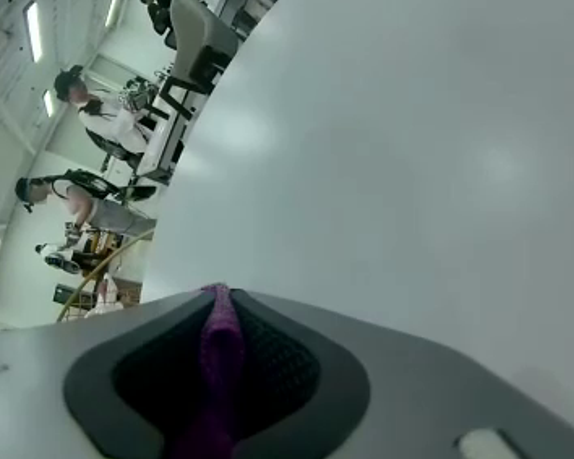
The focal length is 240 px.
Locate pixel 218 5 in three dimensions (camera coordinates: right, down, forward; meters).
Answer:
(-0.472, -1.813, 1.431)

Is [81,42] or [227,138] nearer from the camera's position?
[227,138]

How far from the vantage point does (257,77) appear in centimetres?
19.0

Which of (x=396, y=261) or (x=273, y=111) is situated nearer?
(x=396, y=261)

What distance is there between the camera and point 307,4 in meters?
0.15

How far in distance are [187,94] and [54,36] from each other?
414.4 centimetres

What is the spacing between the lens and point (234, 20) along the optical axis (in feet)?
5.24

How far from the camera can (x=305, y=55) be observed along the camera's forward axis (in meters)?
0.15

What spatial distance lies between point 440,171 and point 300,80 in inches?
4.36

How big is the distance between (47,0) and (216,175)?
15.167 feet

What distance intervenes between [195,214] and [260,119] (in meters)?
0.10

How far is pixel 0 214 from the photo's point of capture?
9.995ft

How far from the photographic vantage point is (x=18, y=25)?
1.18 metres

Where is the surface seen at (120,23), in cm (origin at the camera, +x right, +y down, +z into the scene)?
(-354.2, -455.0, 340.0)

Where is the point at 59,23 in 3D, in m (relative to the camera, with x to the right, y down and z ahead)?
(-3.739, -3.401, 2.040)

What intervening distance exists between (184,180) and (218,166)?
70 mm

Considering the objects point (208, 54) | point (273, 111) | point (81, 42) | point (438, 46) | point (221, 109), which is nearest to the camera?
point (438, 46)

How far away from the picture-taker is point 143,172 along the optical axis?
1.38 metres

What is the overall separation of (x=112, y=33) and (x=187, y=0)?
5715mm

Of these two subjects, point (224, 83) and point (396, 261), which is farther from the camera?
point (224, 83)

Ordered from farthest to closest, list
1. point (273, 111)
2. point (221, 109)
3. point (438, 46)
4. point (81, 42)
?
point (81, 42)
point (221, 109)
point (273, 111)
point (438, 46)

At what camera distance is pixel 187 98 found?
134.5cm

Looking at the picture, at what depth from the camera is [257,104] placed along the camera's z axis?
0.593 ft
